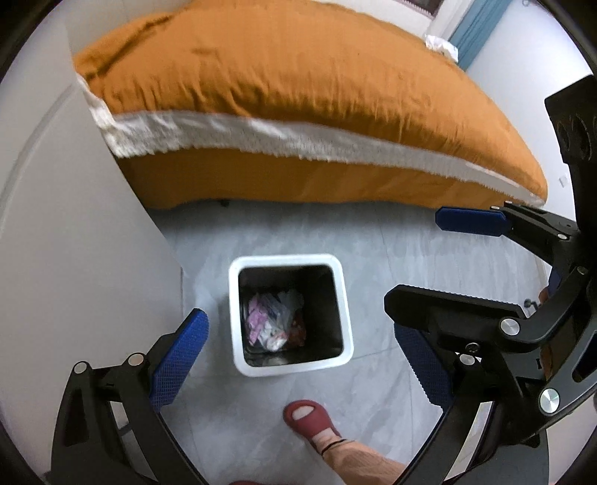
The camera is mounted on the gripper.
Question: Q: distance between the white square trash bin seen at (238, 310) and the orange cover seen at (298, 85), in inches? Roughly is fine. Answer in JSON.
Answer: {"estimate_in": 16}

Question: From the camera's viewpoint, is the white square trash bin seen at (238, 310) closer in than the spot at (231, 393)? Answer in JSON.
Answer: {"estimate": true}

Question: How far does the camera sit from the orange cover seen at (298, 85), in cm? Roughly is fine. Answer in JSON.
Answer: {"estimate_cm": 34}

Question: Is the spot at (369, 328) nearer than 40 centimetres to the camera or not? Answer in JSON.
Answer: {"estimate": false}

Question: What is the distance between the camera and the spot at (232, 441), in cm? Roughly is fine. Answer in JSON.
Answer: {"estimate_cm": 49}

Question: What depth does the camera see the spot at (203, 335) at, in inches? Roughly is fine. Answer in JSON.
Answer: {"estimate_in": 4}

